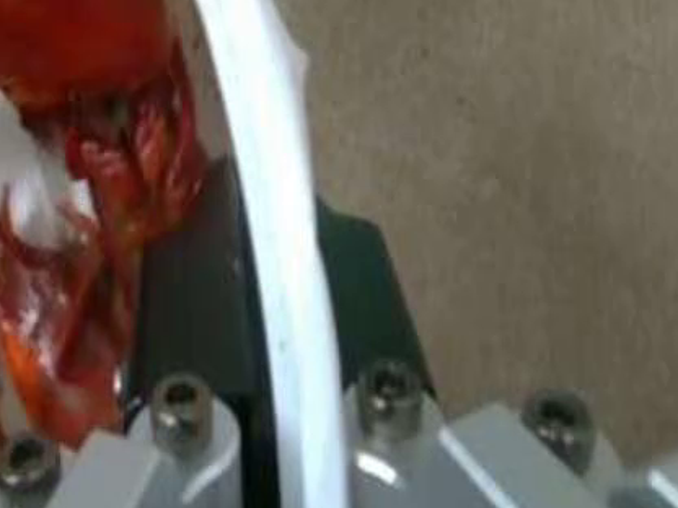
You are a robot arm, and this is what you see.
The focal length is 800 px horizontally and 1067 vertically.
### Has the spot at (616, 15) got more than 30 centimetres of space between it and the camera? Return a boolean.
True

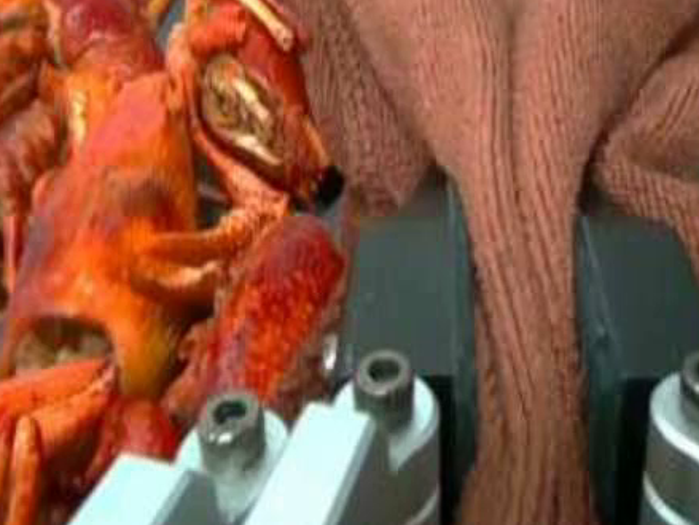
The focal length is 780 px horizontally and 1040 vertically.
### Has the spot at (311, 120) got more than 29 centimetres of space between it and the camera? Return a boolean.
False

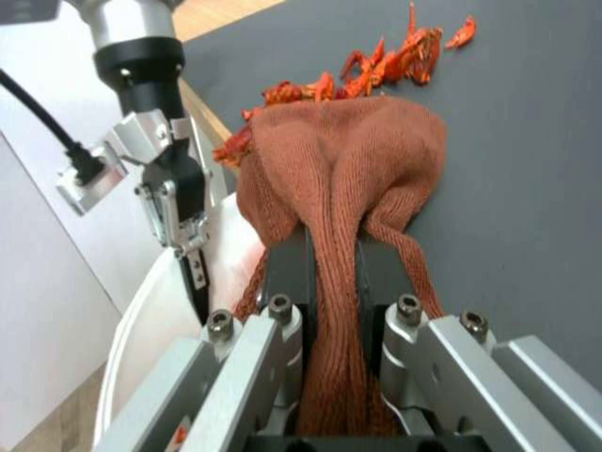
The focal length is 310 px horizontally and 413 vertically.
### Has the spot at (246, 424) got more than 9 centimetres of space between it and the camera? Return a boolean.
False

